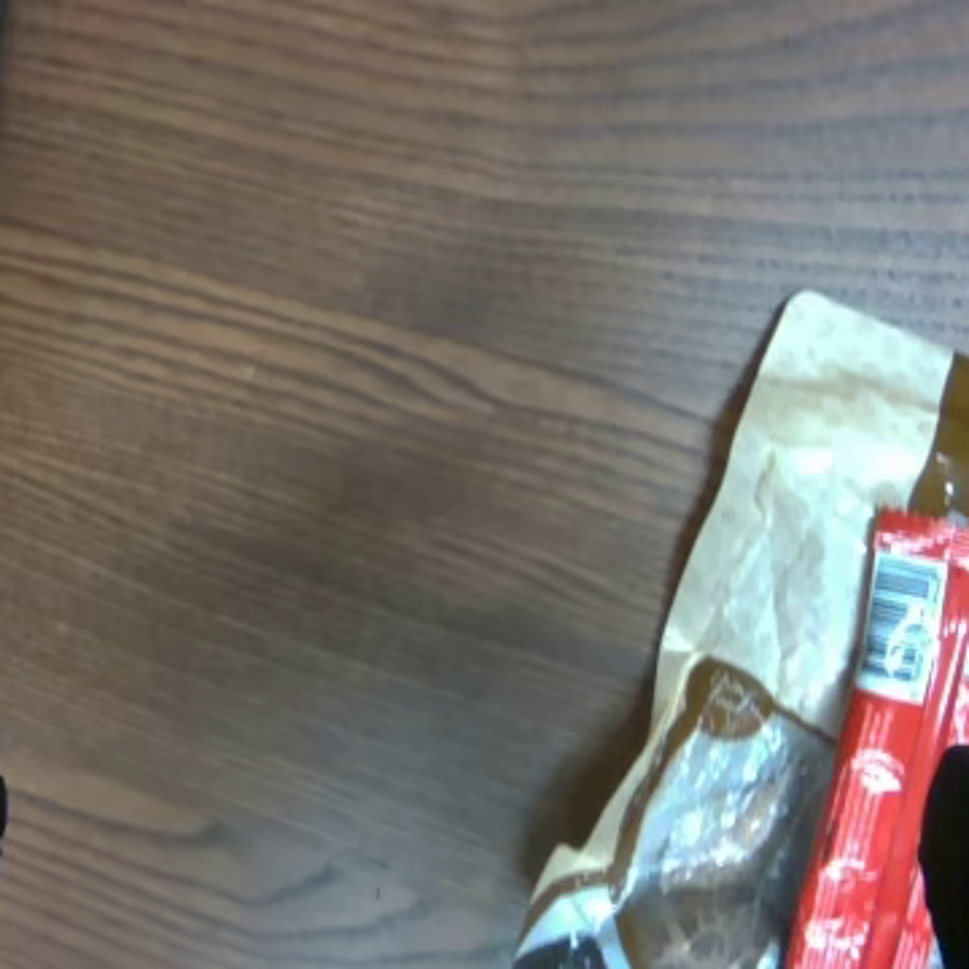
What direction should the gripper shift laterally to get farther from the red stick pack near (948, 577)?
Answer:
left
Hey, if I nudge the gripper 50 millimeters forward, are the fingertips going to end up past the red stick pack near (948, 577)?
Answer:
no
